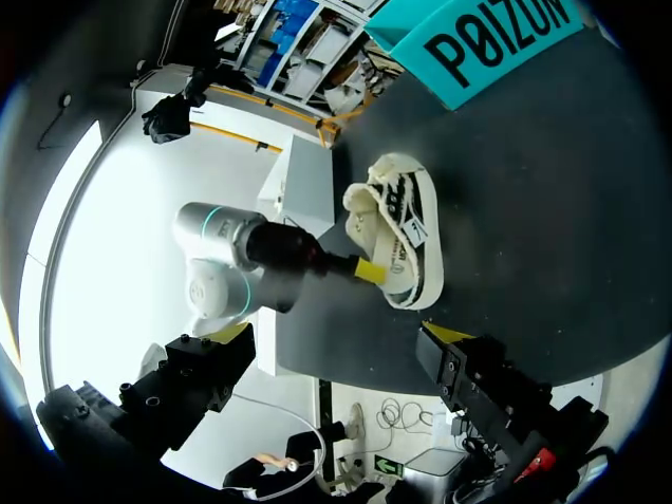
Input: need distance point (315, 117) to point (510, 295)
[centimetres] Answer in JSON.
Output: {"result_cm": 259.0}
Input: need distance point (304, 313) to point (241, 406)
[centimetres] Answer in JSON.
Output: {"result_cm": 133.8}
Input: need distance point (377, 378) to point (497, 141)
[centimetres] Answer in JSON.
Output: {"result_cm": 41.1}
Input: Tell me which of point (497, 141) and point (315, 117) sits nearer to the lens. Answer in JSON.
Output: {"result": "point (497, 141)"}
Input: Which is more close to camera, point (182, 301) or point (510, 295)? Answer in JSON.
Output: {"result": "point (510, 295)"}
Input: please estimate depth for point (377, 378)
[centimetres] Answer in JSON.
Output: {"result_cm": 32.8}
